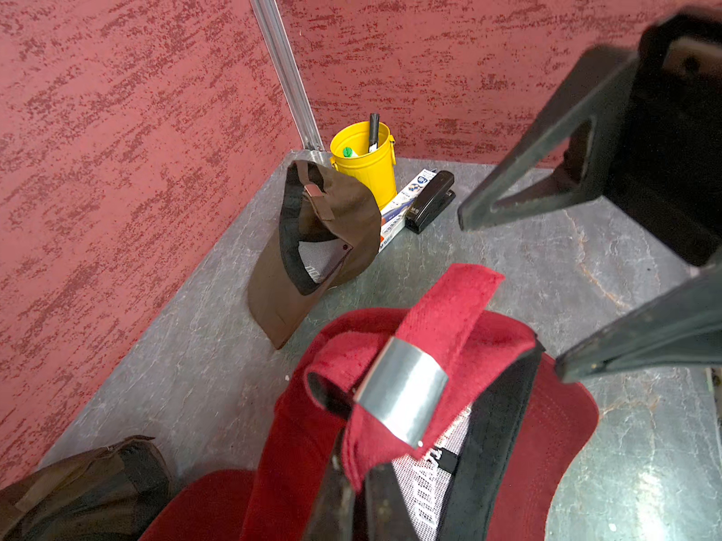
- depth at the point at (91, 272): 41.9 centimetres
- deeper object, the point at (215, 278) vs the point at (616, 99): the point at (215, 278)
- estimated depth of the point at (94, 236): 41.2 centimetres
- which farther the point at (216, 279) vs the point at (649, 152): the point at (216, 279)
- the point at (133, 189) z-depth: 44.2 centimetres
